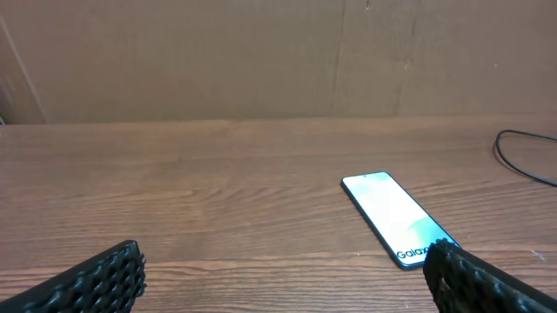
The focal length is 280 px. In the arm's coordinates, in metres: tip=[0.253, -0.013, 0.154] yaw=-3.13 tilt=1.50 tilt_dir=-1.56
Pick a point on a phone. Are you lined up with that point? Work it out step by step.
Phone: at (406, 229)
Going straight down, the gripper lands: below the picture
Error right in the picture: about 0.148 m
Error up in the picture: about 0.170 m
Picture right, in the arm's axes = (cos(yaw), sin(yaw)) = (cos(-3.13), sin(-3.13)) = (-1.000, -0.012)
Picture up, in the arm's axes = (-sin(yaw), cos(yaw)) = (0.012, -1.000)
Move = error right * picture right + error up * picture up = 0.148 * (-1.000, -0.012) + 0.170 * (0.012, -1.000) = (-0.146, -0.172) m
New position = tip + move = (0.253, -0.013) + (-0.146, -0.172) = (0.107, -0.185) m
Length of the move = sqrt((-0.146)^2 + (-0.172)^2) = 0.226 m
Lined up (within 0.02 m)? 0.226 >= 0.02, so no
